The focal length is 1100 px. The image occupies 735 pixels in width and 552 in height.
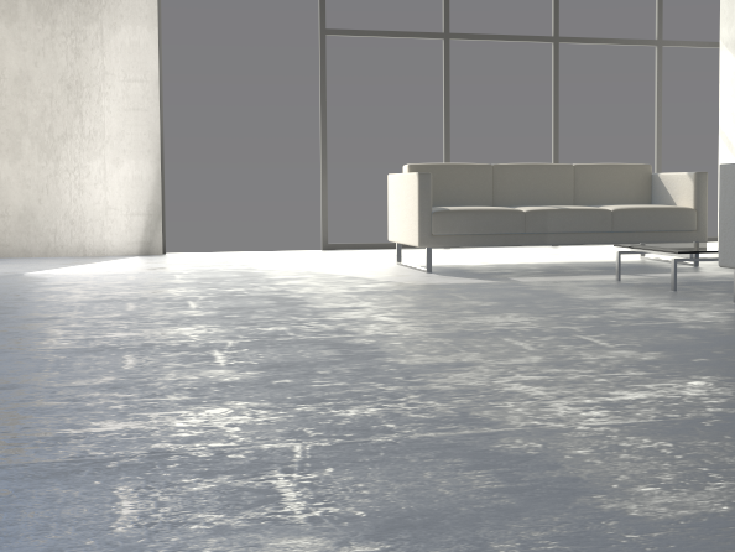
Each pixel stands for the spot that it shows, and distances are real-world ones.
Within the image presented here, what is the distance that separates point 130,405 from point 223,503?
2.87 ft

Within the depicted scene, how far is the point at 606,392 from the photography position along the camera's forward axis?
2.64 metres

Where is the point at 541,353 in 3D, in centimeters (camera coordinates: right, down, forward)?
(52, 23, 328)

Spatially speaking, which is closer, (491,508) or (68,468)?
(491,508)

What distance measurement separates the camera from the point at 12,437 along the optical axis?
2.27 meters

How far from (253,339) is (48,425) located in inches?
52.0

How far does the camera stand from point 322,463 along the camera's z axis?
2009 mm

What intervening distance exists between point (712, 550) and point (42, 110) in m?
7.46

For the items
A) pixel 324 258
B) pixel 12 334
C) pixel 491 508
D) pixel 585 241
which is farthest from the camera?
pixel 324 258

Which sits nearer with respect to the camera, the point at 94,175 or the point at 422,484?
the point at 422,484

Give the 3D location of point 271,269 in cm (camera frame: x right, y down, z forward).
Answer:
(-59, -4, 686)

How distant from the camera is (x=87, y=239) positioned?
8333mm

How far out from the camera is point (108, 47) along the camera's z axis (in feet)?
27.1

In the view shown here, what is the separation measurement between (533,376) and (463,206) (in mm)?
4245

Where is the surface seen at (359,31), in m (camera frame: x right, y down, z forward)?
(-0.06, -1.96, 8.79)

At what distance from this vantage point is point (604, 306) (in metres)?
4.54

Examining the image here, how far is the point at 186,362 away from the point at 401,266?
151 inches

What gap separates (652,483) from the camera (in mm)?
1829

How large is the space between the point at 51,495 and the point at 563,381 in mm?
1403

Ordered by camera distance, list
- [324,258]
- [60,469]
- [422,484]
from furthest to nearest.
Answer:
[324,258]
[60,469]
[422,484]

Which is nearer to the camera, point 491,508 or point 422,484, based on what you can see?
point 491,508

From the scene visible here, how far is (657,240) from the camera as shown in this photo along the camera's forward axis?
6.71 metres

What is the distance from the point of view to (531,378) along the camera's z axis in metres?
2.86
